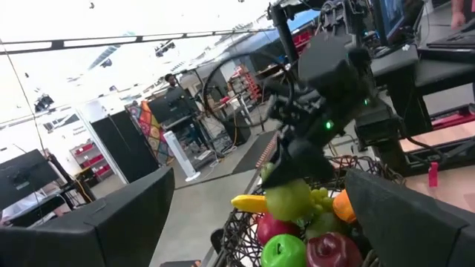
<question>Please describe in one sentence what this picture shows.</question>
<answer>A tilted view of an indoor workspace shows a black robotic gripper over a dark wire basket of colourful fruit, with the dark fingers of the camera's own gripper at the lower edges.</answer>
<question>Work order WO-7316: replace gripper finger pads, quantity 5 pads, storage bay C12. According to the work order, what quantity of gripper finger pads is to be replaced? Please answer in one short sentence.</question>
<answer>The work order specifies 5 pads.</answer>
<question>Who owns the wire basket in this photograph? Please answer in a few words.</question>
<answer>The photograph cannot show that.</answer>
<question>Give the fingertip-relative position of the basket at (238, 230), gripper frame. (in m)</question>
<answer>0.013m to the left, then 0.282m down, then 0.285m forward</answer>
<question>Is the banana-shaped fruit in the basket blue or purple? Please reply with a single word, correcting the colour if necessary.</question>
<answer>Yellow</answer>
